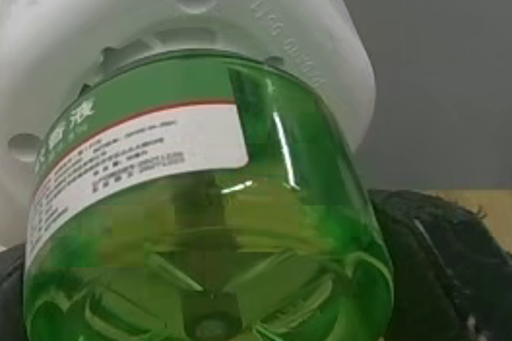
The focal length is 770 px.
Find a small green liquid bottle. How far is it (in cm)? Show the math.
Location: (210, 281)
Opposite edges: (28, 236), (381, 236)
Size in the image = 381 - 28 = 353 px
True size ≈ 3.8 cm
Depth = focal length * true size / size in the image = 770 * 3.8 / 353 = 8.3 cm
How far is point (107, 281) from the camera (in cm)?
7.9
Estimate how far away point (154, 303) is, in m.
0.082
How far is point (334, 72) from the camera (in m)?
0.104
